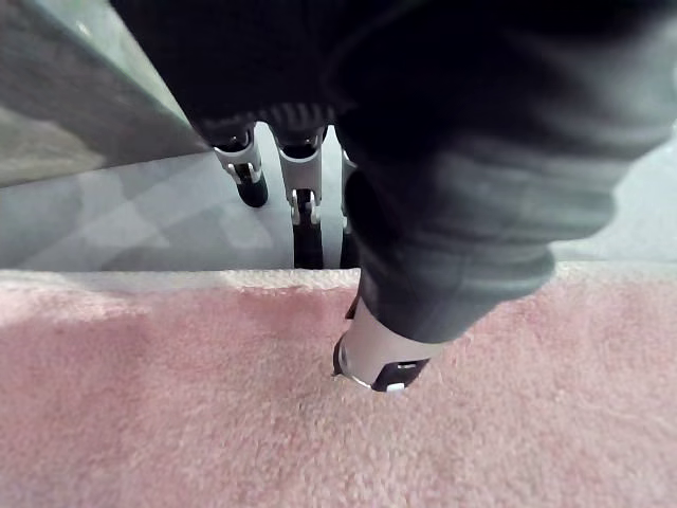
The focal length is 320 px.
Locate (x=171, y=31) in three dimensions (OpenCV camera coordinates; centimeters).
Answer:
(-3.6, -4.8, 6.6)

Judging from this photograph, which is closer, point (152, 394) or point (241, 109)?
point (241, 109)

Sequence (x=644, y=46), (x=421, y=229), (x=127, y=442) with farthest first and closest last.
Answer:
(x=127, y=442)
(x=421, y=229)
(x=644, y=46)

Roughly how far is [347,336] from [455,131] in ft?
0.23

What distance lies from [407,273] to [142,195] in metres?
0.16

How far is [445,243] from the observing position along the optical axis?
0.07 meters

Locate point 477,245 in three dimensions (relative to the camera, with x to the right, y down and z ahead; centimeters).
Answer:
(2.7, -0.4, 6.7)

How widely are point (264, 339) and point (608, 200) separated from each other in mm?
156

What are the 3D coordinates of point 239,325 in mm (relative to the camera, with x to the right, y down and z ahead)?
(-59, 34, 176)

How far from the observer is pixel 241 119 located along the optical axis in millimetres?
87

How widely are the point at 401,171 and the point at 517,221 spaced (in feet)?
0.08

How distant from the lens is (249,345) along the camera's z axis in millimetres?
172

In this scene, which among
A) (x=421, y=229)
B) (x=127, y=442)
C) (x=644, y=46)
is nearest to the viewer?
(x=644, y=46)

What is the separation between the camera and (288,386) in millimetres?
161

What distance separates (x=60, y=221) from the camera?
0.548ft

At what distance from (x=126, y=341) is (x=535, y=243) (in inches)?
7.52

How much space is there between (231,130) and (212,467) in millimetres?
140

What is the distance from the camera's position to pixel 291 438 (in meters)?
0.15

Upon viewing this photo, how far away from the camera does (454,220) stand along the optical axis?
0.06 metres

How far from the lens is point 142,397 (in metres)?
0.15

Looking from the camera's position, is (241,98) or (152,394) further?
(152,394)

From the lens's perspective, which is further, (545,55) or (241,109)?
(241,109)

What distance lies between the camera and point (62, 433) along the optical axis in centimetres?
14.2
